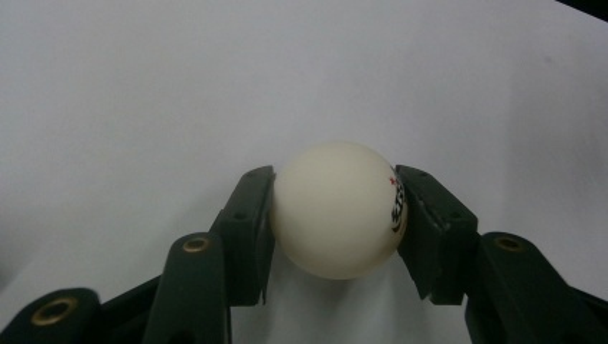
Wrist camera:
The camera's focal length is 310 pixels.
Measured in 3D, the distance from the white table tennis ball near [337, 209] to the spot at pixel [545, 88] is 7.5 inches.
The difference in camera distance, the spot at pixel [215, 134] minus the white table tennis ball near [337, 209], is 2.6 inches.
The spot at pixel [545, 88] lies at roughly 7.3 inches from the camera.
The distance from the camera to the spot at pixel [202, 202] is 4.5 inches.
